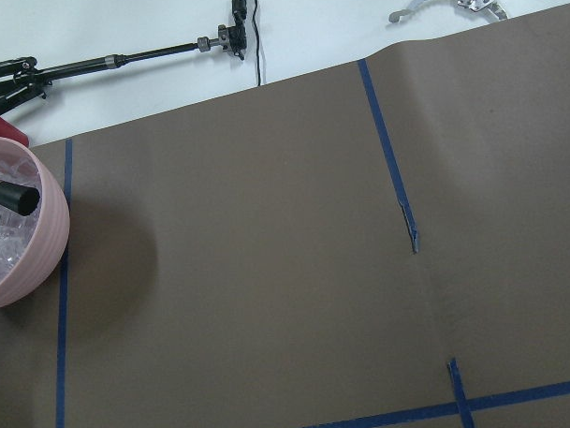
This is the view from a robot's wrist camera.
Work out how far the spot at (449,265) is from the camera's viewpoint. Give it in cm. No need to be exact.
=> 43
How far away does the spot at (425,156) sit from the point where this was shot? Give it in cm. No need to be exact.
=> 48
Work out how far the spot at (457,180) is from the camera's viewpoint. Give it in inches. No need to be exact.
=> 18
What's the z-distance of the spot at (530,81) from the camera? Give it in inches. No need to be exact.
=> 19
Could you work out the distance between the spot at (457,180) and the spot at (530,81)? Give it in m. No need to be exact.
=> 0.15
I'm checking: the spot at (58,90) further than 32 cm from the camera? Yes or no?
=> yes
